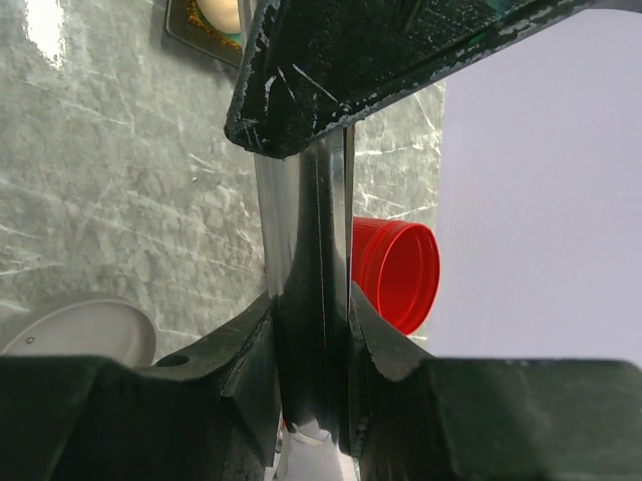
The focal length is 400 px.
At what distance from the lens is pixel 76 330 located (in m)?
0.294

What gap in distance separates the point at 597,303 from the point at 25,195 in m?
0.648

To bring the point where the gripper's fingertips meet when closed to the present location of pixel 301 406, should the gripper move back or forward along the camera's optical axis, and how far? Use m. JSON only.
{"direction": "back", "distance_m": 0.038}

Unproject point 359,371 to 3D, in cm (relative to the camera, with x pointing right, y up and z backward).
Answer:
(0.6, -2.6, -7.8)

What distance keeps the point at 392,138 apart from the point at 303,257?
51.0 cm

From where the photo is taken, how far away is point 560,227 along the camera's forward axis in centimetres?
56.2

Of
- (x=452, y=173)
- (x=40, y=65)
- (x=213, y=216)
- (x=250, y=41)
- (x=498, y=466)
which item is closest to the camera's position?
(x=498, y=466)

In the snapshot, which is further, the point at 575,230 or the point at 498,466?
the point at 575,230

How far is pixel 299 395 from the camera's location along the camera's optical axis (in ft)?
0.362

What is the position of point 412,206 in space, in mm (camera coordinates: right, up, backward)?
(134, 50, -629)

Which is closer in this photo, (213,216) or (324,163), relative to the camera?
(324,163)

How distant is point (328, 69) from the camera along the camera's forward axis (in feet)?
0.226

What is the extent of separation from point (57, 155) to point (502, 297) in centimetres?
60.2

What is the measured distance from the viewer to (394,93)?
7.1cm

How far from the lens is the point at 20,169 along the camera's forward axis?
0.884ft

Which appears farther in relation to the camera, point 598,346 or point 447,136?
point 447,136

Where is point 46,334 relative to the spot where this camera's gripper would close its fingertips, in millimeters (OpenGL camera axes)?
(-195, -50, -128)

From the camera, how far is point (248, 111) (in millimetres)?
72

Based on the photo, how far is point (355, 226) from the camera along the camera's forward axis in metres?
0.376

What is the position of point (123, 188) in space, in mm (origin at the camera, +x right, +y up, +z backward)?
(-166, 40, -319)

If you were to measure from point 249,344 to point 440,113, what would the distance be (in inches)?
25.53

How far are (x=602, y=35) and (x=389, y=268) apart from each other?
0.430 meters

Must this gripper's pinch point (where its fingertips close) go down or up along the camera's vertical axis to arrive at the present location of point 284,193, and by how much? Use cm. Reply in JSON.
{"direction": "up", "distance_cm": 2.8}

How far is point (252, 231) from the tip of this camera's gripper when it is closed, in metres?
0.277

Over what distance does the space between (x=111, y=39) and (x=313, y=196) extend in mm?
304

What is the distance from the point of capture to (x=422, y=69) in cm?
6.9

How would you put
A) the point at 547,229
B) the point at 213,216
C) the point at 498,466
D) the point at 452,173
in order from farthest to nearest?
the point at 452,173 → the point at 547,229 → the point at 213,216 → the point at 498,466
